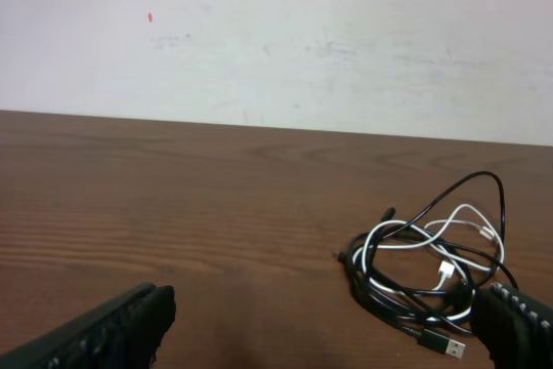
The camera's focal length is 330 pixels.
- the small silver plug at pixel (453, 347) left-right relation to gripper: Right.
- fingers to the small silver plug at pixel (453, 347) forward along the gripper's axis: 0.107 meters.
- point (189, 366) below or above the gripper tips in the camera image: Below.
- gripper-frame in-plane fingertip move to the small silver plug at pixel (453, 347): Right: 0.102 meters, then down: 0.158 meters.
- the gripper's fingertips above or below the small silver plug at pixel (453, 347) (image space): Above.
